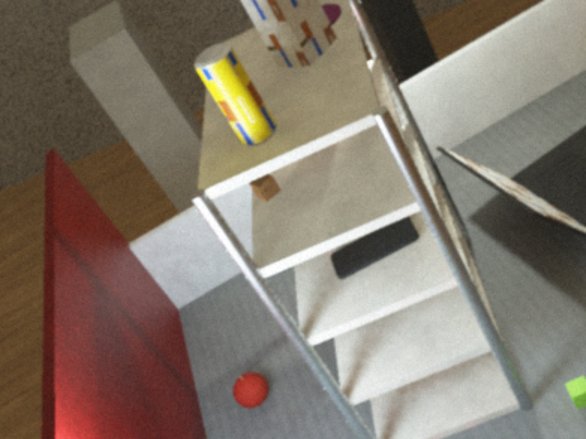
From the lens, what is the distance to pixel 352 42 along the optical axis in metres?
1.238

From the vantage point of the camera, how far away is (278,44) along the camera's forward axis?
1.251m

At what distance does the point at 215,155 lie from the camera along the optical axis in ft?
3.838

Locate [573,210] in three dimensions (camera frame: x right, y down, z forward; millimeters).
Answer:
(557, -18, 1651)

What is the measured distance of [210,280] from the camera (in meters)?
2.049

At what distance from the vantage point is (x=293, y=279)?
1.937 m

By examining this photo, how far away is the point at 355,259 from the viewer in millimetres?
1338

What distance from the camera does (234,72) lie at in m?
1.075

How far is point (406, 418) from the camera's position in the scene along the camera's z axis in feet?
4.777

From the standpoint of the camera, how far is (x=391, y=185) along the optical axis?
3.904 feet
